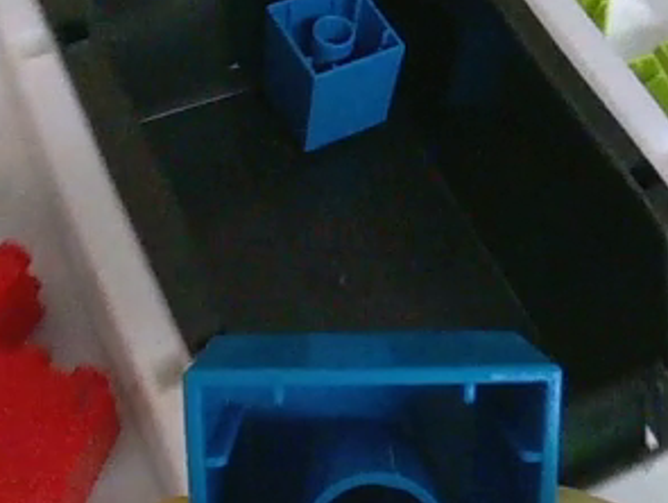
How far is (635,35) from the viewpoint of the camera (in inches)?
13.33

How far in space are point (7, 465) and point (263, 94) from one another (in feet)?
0.487

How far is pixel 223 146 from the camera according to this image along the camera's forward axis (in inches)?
11.49

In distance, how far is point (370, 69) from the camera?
267 millimetres

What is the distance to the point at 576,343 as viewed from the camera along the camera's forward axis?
252 mm

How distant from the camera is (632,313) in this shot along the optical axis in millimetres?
226

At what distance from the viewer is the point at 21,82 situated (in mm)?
206

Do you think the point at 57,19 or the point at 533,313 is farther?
the point at 533,313

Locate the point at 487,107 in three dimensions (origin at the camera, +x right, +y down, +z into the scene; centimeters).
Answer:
(4.4, -4.1, 25.2)

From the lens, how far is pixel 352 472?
0.075 m

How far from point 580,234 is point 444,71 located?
68 mm

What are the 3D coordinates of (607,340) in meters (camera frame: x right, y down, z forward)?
(0.074, 0.024, 0.238)

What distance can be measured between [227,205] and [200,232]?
0.52 inches

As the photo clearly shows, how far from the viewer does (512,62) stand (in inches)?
9.24

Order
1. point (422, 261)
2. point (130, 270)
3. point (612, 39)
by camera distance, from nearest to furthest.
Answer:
1. point (130, 270)
2. point (422, 261)
3. point (612, 39)

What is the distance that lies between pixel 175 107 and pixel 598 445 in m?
0.169

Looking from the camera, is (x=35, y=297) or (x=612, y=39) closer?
(x=35, y=297)
